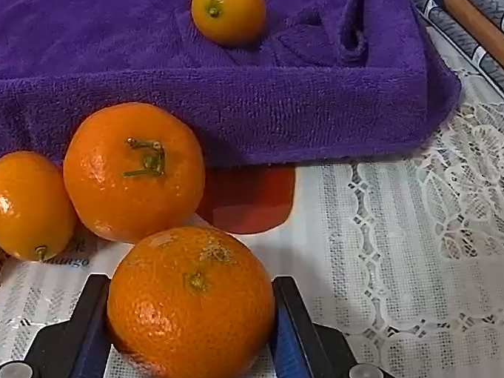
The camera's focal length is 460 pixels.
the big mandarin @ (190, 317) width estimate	4 cm.
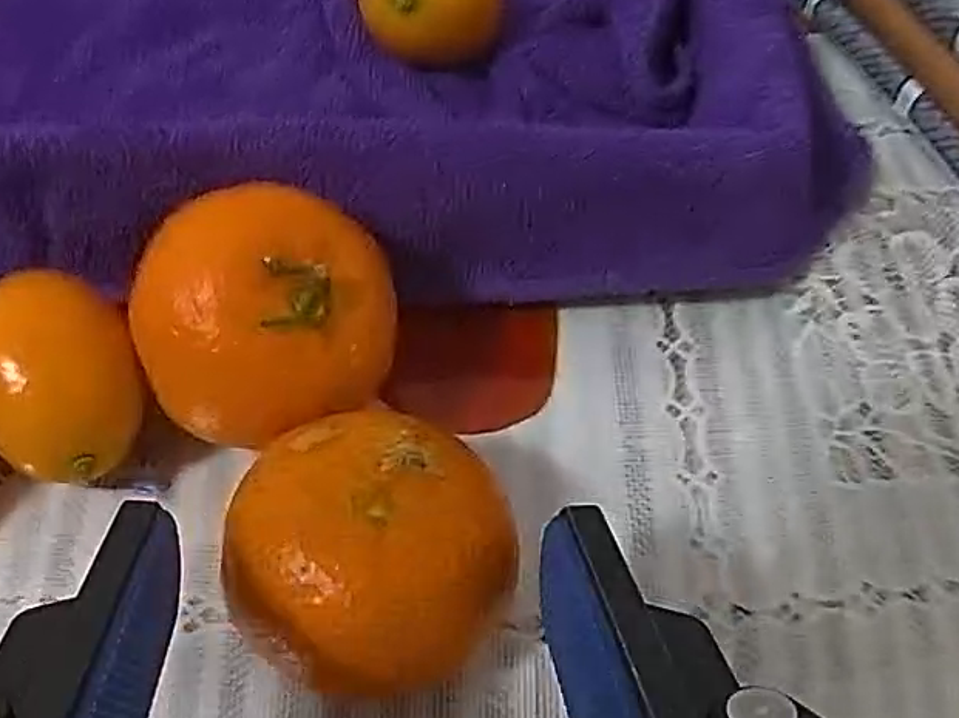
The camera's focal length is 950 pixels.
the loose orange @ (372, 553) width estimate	4 cm.
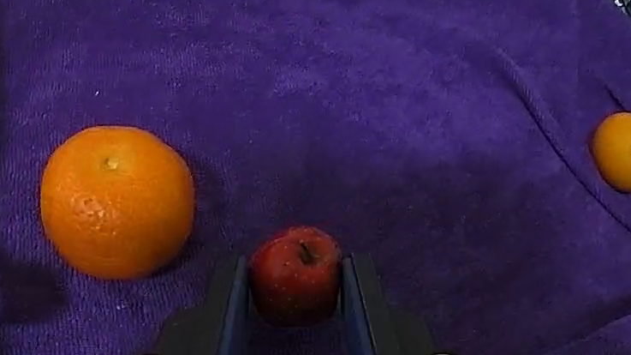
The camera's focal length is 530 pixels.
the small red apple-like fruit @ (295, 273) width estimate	2 cm.
